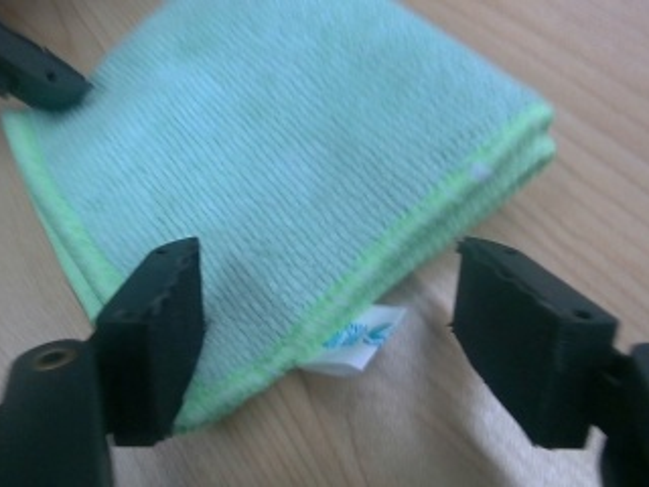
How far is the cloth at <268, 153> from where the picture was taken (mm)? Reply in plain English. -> Looking through the camera, the cloth at <268, 153> is about 129 mm away.
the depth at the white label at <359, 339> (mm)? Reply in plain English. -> From the look of it, the white label at <359, 339> is 113 mm from the camera.
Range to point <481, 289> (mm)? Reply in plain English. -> Point <481, 289> appears at a camera distance of 85 mm.
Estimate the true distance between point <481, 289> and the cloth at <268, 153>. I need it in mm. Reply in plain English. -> Measured in 3D, the distance from point <481, 289> to the cloth at <268, 153> is 73 mm.
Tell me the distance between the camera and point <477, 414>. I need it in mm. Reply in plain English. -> The estimated depth of point <477, 414> from the camera is 108 mm.
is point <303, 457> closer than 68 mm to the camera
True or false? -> false
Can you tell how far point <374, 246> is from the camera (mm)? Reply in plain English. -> Seen from the camera, point <374, 246> lies at a depth of 114 mm.
